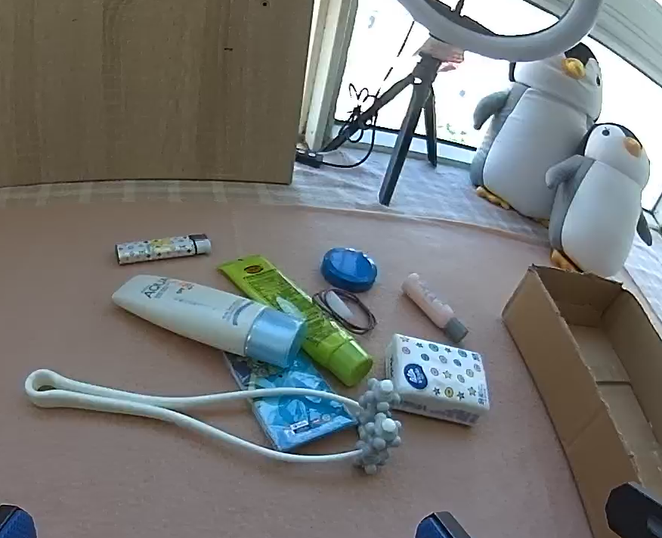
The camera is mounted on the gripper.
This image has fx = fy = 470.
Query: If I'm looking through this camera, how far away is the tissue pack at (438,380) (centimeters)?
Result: 31.7 cm
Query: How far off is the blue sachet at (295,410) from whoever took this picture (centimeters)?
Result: 28.9 cm
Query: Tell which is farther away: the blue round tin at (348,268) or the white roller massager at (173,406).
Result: the blue round tin
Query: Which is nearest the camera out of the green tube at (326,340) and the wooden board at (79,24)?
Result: the green tube
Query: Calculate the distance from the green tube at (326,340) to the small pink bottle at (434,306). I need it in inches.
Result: 4.8 in
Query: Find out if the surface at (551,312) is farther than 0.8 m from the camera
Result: no
